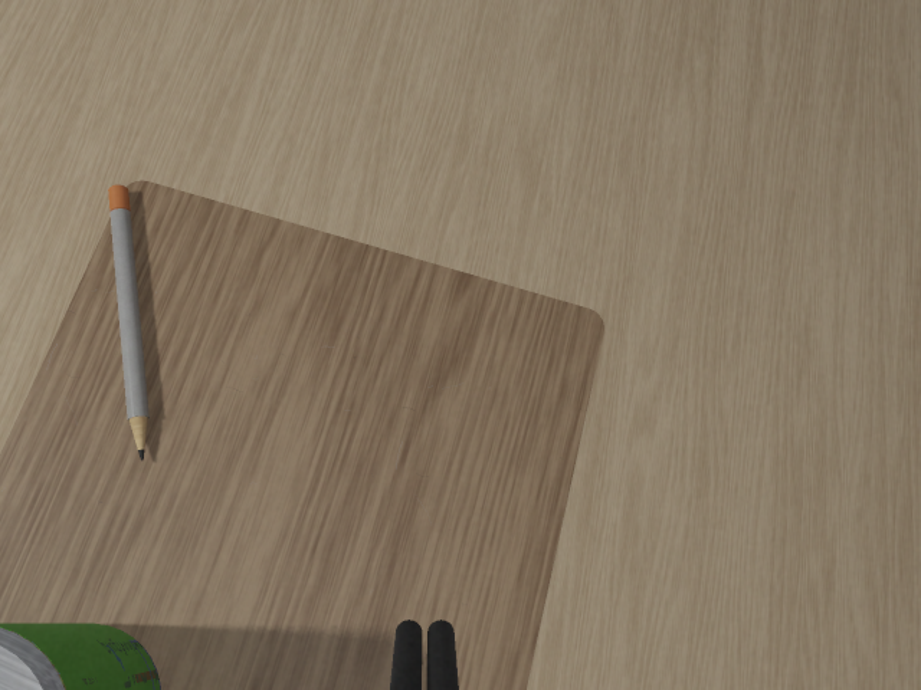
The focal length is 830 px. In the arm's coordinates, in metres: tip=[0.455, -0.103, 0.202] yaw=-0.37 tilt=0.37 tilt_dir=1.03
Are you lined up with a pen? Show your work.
Pen: at (128, 315)
Going straight down, the gripper lands at: (390, 644)
Offset right in the picture ≈ -0.128 m
Offset up in the picture ≈ 0.147 m
Picture right, in the arm's axes = (cos(yaw), sin(yaw)) = (cos(-0.37), sin(-0.37)) = (0.932, -0.362)
Picture up, in the arm's axes = (-sin(yaw), cos(yaw)) = (0.362, 0.932)
Move = offset right × picture right + offset up × picture up = -0.128 × (0.932, -0.362) + 0.147 × (0.362, 0.932) = (-0.066, 0.183) m
Target = tip + move = (0.455, -0.103) + (-0.066, 0.183) = (0.389, 0.080) m
Length of the move = √((-0.066)² + 0.183²) = 0.195 m
Lined up (within 0.02 m)? 0.195 ≥ 0.02, so no
